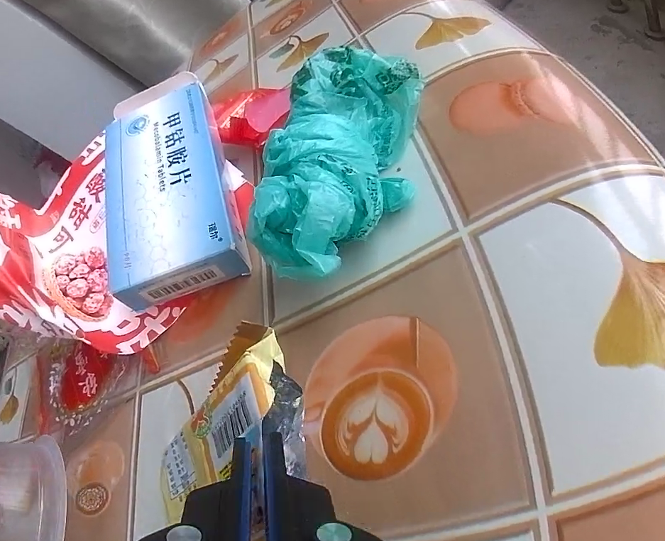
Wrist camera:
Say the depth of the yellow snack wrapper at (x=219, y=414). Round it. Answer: 0.13 metres.
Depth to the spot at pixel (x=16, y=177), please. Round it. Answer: 1.60 metres.
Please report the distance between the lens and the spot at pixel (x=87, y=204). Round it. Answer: 0.28 metres.
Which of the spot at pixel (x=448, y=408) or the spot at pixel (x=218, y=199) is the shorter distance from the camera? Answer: The spot at pixel (x=448, y=408).
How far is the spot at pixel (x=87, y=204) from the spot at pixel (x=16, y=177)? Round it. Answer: 1.86 metres.
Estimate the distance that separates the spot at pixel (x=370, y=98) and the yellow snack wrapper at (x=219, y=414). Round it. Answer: 0.15 metres.
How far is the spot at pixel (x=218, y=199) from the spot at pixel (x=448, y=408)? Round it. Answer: 0.15 metres.
